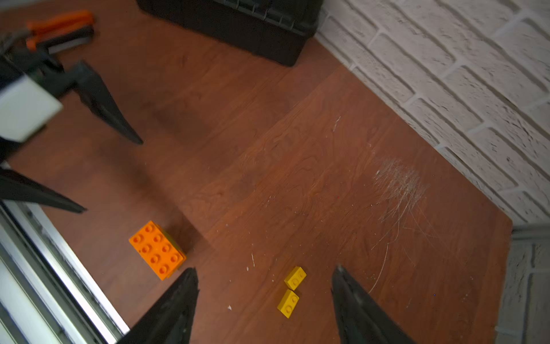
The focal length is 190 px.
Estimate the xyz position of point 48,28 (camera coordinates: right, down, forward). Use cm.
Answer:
(-40.6, -24.4, 35.8)

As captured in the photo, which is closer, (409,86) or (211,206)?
(211,206)

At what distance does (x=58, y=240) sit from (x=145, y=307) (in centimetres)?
15.2

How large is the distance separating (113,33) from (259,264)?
1.708 ft

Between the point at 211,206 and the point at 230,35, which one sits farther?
the point at 230,35

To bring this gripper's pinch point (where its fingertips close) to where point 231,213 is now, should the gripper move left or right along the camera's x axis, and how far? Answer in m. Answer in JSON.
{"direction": "left", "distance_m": 0.062}

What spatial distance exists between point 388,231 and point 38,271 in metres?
0.580

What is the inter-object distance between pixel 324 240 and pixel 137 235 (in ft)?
0.990

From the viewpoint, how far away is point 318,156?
16.88 inches

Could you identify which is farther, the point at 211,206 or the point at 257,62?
the point at 257,62

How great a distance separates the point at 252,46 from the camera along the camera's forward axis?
46.1cm

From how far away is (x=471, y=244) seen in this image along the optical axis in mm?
459

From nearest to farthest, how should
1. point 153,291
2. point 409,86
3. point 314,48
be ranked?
point 153,291 < point 409,86 < point 314,48

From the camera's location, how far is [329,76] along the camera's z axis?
53.7 centimetres

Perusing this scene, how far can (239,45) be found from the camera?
0.466m

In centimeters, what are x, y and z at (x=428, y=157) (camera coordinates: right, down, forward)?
(44.5, -2.9, 52.6)

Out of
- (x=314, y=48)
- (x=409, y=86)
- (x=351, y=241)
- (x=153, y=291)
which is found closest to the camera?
(x=153, y=291)

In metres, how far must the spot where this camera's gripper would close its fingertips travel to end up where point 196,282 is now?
0.035

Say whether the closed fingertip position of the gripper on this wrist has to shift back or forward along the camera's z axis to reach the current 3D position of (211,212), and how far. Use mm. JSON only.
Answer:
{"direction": "forward", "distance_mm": 236}

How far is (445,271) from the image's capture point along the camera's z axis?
41.5cm

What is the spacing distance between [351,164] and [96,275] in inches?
19.28

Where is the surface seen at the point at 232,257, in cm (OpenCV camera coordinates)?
(-5.5, 13.5, 31.6)

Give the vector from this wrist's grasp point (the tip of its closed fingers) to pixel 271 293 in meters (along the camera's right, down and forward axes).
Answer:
(0.008, 0.138, 0.218)

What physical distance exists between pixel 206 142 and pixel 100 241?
0.212 metres

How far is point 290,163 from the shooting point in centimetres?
40.4

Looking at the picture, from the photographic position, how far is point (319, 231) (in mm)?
369

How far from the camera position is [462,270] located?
0.428 meters
